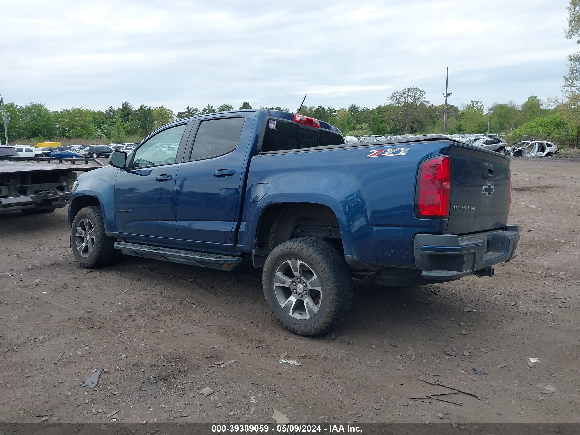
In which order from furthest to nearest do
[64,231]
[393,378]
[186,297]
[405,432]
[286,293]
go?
[64,231]
[186,297]
[286,293]
[393,378]
[405,432]

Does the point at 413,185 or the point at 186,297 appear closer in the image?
the point at 413,185

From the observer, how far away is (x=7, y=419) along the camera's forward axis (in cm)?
280

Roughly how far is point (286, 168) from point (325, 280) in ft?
3.54

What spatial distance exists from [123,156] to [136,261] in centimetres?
173

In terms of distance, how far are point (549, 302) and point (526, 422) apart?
2532 millimetres

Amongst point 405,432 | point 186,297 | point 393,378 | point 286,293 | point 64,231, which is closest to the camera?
point 405,432

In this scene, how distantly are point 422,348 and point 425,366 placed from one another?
0.32m

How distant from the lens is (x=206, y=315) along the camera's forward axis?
15.1ft

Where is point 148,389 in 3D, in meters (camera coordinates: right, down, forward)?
(-0.99, 1.21, 3.15)

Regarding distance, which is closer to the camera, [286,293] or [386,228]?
[386,228]

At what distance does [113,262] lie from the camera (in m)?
6.24

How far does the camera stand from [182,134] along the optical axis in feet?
17.2

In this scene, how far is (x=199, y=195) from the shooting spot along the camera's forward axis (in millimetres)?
4719

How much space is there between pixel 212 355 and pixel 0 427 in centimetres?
148

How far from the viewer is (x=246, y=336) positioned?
13.4ft

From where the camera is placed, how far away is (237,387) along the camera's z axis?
10.4 feet

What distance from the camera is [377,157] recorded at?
3.54 metres

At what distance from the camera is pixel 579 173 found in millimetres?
19359

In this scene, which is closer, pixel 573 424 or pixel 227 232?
pixel 573 424

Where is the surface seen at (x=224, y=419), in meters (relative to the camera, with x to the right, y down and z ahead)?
(-0.41, 1.26, 2.80)

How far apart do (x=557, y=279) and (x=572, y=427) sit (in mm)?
3382

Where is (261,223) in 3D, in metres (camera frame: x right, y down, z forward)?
(-0.28, 0.06, 4.34)
